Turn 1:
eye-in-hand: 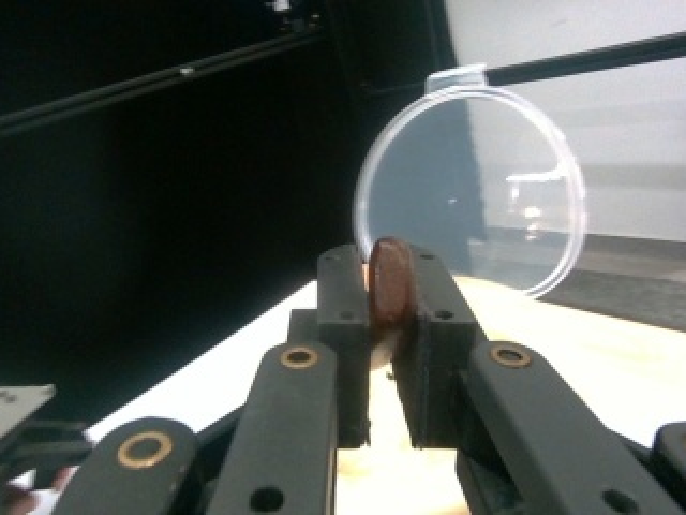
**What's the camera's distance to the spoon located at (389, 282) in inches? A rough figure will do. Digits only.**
4

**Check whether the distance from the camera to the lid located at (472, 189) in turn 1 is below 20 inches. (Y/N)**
Y

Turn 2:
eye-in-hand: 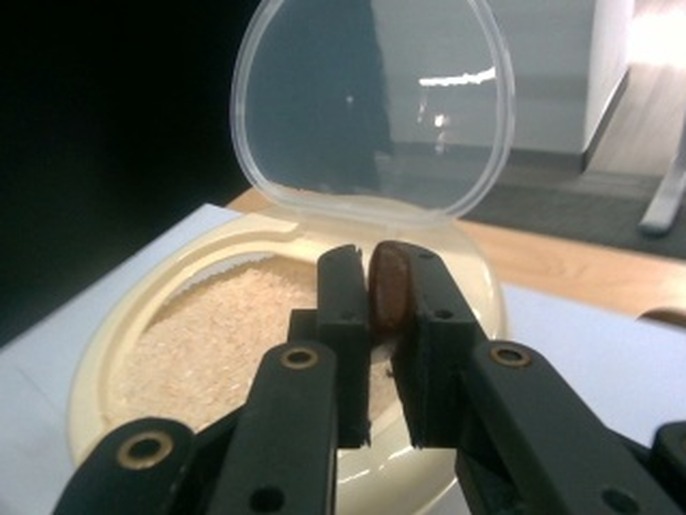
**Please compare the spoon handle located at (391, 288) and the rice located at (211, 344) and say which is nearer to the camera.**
spoon handle

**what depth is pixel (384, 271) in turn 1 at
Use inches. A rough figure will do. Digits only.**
4

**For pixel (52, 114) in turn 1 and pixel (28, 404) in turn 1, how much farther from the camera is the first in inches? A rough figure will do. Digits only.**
27

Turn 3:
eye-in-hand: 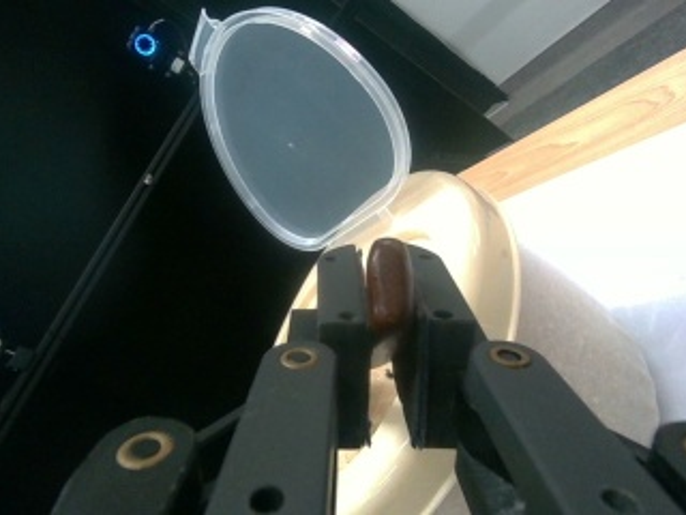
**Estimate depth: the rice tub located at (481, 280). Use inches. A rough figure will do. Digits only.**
7

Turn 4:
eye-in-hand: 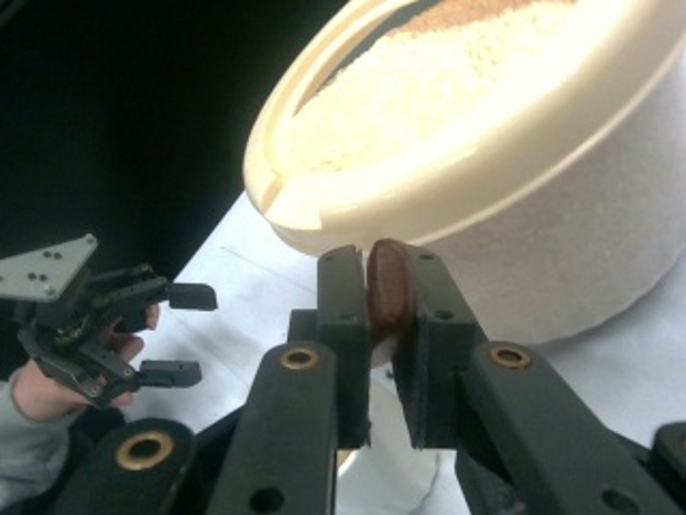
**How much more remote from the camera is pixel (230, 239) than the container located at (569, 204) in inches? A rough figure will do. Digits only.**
15

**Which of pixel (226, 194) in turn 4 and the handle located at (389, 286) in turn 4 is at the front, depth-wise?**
handle located at (389, 286) in turn 4

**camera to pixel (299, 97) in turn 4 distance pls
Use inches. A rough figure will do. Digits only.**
10

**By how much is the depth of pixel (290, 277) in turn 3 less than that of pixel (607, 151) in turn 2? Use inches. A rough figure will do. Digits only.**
18

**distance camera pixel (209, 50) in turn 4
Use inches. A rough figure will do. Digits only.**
45

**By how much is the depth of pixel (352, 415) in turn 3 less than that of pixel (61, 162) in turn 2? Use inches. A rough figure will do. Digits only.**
38

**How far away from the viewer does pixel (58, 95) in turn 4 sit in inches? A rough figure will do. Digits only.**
39

